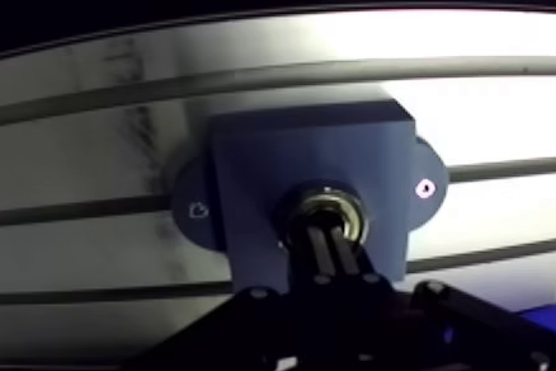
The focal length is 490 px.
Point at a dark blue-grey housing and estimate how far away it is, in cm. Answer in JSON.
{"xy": [260, 170], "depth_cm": 17.6}
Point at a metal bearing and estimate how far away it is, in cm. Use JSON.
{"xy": [317, 197], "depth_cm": 17.5}
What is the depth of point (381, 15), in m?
0.17
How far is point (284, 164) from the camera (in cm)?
17.5
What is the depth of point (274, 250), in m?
0.19
